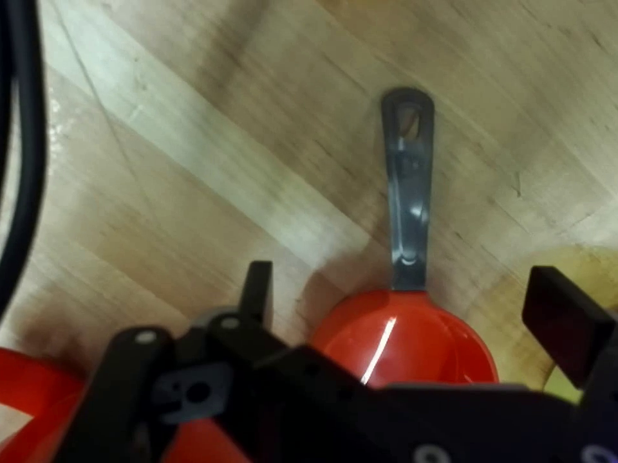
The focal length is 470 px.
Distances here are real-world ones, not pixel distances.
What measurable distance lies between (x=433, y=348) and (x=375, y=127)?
0.323ft

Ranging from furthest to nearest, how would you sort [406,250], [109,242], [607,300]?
1. [607,300]
2. [109,242]
3. [406,250]

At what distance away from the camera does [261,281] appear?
0.138m

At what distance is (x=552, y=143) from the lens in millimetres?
190

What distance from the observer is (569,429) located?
74 mm

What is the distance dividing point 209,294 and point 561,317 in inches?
5.25

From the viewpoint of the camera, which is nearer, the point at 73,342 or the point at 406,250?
the point at 406,250

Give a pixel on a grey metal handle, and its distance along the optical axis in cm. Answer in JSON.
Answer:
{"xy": [411, 193], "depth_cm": 17.3}

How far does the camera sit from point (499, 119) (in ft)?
0.609

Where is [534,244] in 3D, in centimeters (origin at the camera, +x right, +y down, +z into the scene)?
(9.8, 0.5, 20.4)

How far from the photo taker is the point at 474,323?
8.46 inches

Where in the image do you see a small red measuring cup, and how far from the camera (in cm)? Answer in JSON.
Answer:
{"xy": [405, 341], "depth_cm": 20.5}

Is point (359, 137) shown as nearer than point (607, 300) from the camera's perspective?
Yes

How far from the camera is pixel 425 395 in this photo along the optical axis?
3.65 inches

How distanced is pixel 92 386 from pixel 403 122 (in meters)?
0.135

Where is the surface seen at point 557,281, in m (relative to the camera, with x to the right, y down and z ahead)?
(0.075, 0.015, 0.142)

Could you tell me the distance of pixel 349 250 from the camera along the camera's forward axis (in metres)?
0.200

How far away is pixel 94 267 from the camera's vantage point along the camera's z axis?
196 mm

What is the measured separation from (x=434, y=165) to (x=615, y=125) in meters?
0.074
